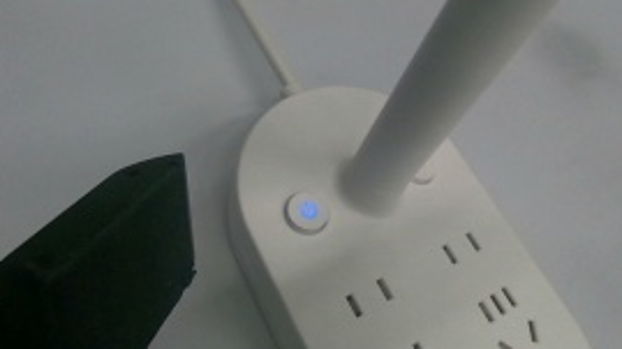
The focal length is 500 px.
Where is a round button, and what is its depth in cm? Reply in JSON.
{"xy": [306, 213], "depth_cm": 17.7}
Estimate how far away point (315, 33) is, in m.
0.274
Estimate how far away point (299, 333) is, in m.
0.157
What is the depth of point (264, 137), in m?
0.192
